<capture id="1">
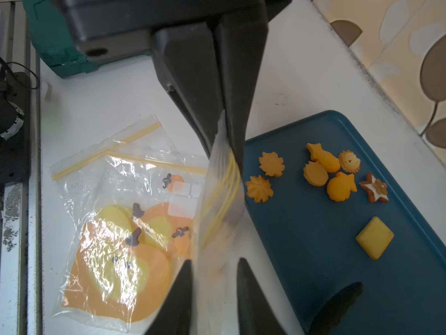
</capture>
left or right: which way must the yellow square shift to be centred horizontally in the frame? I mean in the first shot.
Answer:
Left.
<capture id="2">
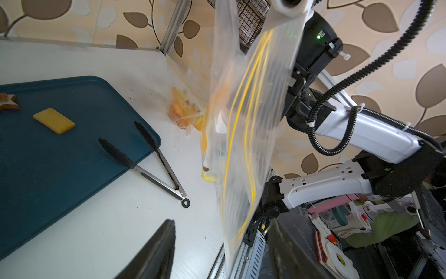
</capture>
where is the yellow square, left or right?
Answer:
Left.
